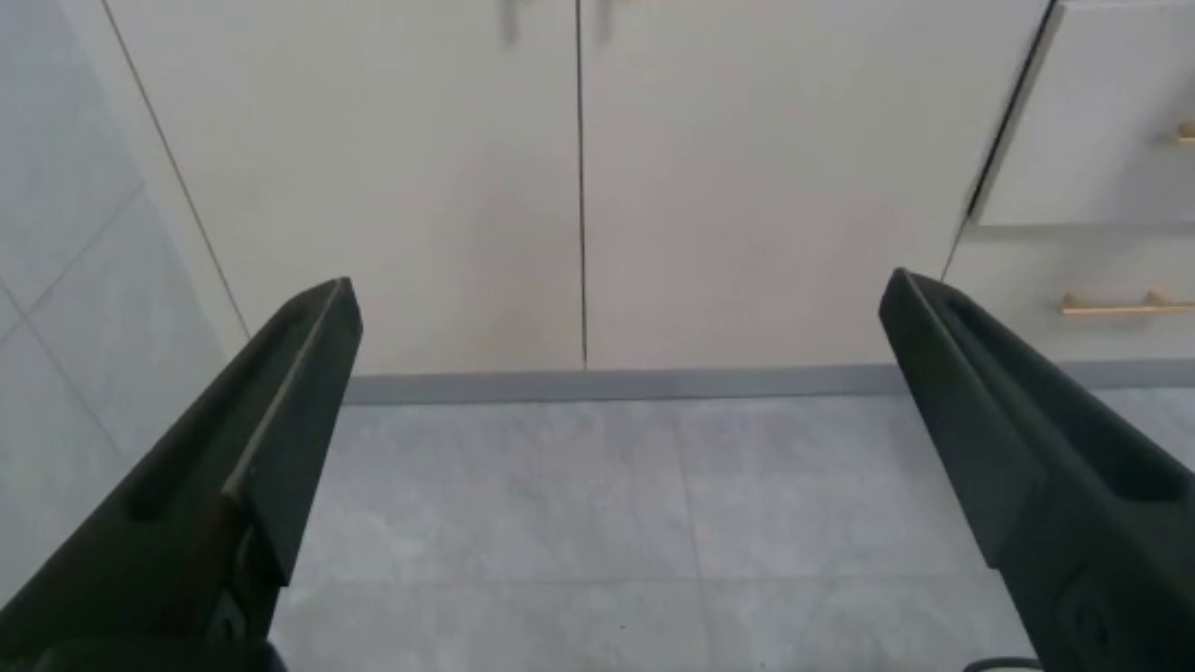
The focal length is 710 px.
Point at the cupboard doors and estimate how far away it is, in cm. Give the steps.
Location: (565, 125)
Edge pixels: (171, 149), (578, 149)
Size in pixels = 578 - 171 = 407 px
Actual size ≈ 39.4 cm
Distance from the camera = focal length × actual size / size in pixels = 710 × 39.4 / 407 = 68.7 cm
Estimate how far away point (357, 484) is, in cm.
92.0
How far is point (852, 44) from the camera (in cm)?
63.0
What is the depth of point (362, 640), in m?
0.77
